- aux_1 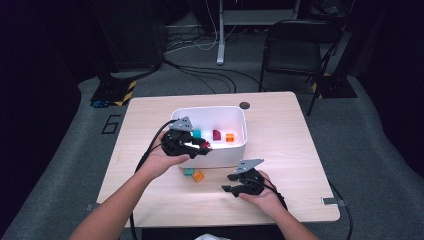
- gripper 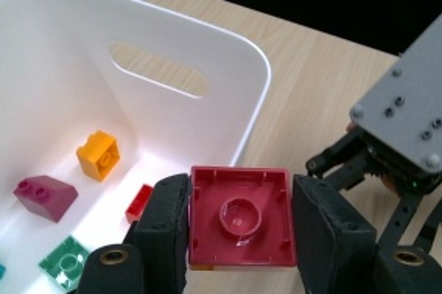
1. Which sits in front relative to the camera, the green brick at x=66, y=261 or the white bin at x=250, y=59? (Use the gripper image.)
white bin
